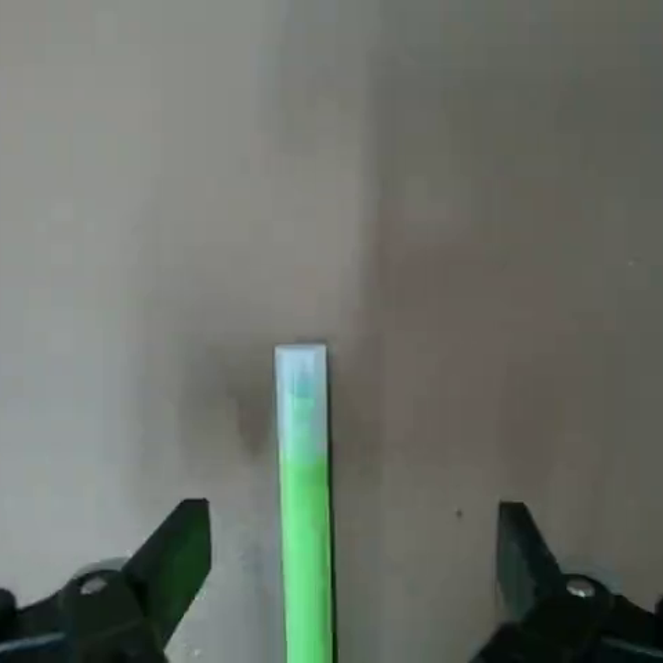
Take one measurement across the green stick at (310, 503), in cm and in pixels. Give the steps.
Actual span ≈ 1.5 cm
Edge pixels: (280, 505), (328, 503)
Apparent span = sqrt((328 - 280)^2 + (505 - 503)^2) = 48 px
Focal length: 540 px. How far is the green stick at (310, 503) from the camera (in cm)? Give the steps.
Distance = focal length * actual span / apparent span = 540 * 1.5 / 48 = 16.9 cm
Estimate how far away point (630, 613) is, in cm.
9.8
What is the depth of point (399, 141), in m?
0.156
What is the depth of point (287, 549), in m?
0.173
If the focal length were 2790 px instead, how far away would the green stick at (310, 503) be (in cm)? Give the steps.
Distance = focal length * actual span / apparent span = 2790 * 1.5 / 48 = 87.2 cm
